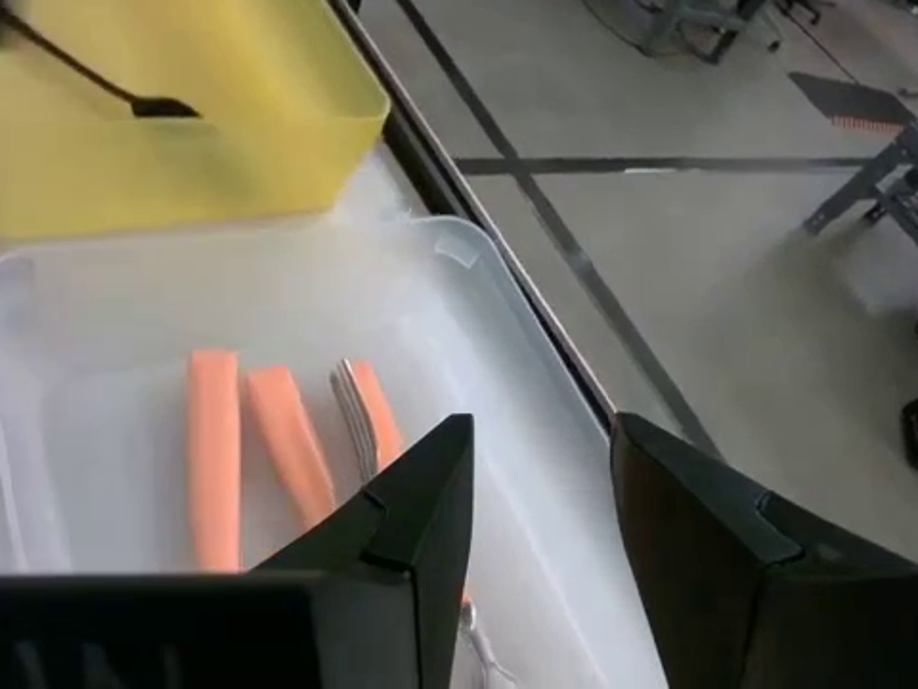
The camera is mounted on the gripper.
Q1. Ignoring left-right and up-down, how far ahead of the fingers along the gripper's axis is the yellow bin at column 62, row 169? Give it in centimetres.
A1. About 15.6 cm along the axis.

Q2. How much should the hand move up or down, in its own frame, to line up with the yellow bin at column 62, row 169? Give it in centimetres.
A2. Move the gripper 3.3 cm up.

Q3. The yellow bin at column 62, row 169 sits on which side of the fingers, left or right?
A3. Left.

